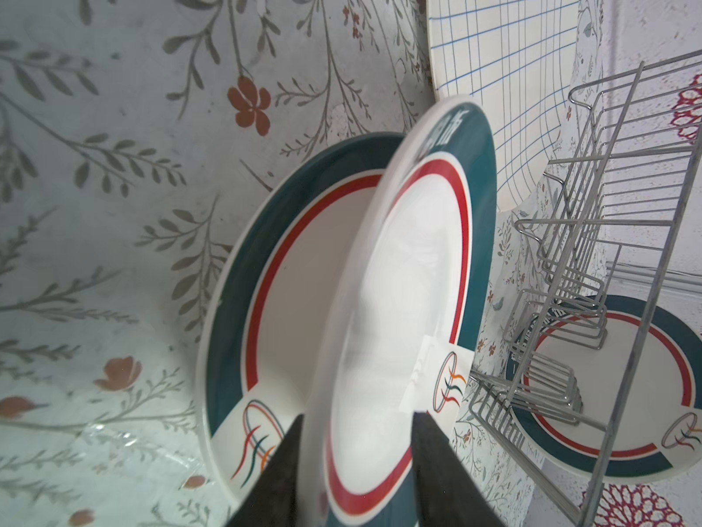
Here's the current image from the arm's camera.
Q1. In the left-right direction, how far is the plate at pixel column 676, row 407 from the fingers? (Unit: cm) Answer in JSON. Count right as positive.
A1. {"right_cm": 26.9}

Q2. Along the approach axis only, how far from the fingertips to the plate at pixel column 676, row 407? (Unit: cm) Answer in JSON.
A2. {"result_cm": 10.7}

